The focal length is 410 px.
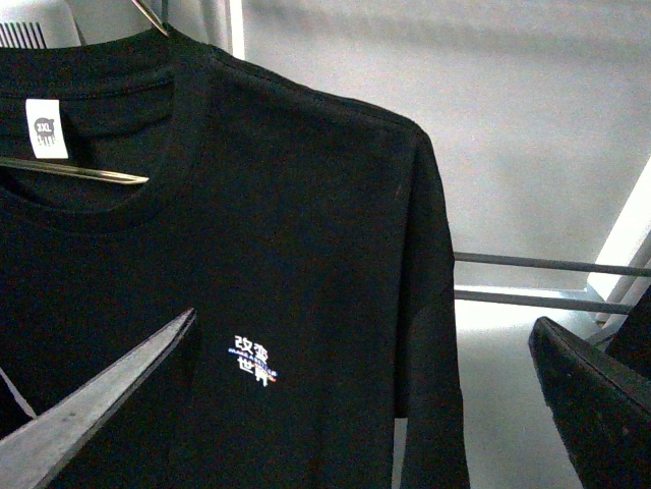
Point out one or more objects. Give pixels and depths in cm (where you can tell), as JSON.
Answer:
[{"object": "wire hanger", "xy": [81, 170]}, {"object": "white neck label", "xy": [46, 126], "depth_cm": 24.2}]

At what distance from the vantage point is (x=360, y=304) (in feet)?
0.904

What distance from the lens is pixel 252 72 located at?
22.2 centimetres

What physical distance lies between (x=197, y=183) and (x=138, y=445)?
0.185 metres

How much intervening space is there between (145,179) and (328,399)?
0.202 meters

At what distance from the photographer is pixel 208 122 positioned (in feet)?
0.742

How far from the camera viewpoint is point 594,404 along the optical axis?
7.9 centimetres

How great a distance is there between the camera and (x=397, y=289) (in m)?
0.267

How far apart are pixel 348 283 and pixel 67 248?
0.185 meters

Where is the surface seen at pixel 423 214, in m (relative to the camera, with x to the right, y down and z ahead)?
(0.062, -0.023, 0.257)

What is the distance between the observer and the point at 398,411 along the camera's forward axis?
307 millimetres

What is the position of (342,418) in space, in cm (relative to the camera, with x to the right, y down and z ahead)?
(1.3, 12.7, 30.8)

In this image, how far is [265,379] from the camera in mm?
309

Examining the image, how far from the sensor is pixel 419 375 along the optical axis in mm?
286

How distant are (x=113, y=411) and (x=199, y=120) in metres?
0.191
